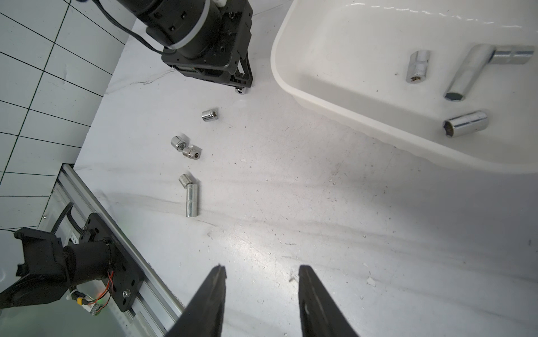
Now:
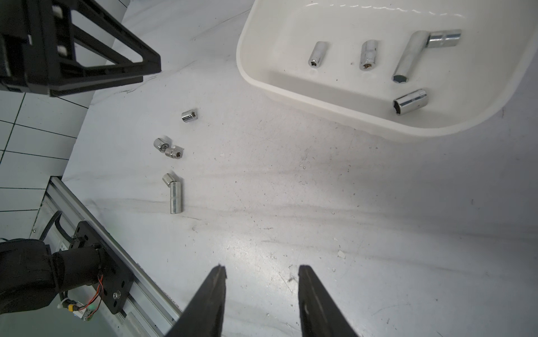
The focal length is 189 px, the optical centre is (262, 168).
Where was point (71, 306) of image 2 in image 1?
[80, 299]
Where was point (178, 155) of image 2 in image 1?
[196, 156]
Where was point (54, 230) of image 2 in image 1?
[66, 222]
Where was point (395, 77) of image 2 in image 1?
[448, 94]
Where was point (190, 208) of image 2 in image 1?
[206, 212]
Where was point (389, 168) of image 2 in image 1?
[433, 195]
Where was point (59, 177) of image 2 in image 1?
[71, 165]
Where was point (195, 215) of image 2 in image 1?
[211, 221]
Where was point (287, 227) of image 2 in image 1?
[311, 245]
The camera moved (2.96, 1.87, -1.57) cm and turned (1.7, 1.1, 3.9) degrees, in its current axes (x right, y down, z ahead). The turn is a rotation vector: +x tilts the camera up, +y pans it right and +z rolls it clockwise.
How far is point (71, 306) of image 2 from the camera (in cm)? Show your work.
Match in image 1: (80, 299)
Lens distortion: small, but non-square pixels can throw off triangulation
Depth ≈ 34.3 cm
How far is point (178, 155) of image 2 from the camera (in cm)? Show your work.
Match in image 1: (196, 156)
Lens distortion: small
Corrected for the turn = (196, 156) rotated by (-1.7, -1.1, -3.9) degrees = (192, 166)
Parallax in x = 192 − 178 = 14 px
Pixels from centre = 192 − 262 = -70 px
Depth = (focal length × move right − pixels from centre × move ahead) ÷ parallax = (189 × 2.96 − (-70) × (-1.57)) ÷ 14 = (559.44 − 109.9) ÷ 14 = 449.54 ÷ 14 = 32.1 cm
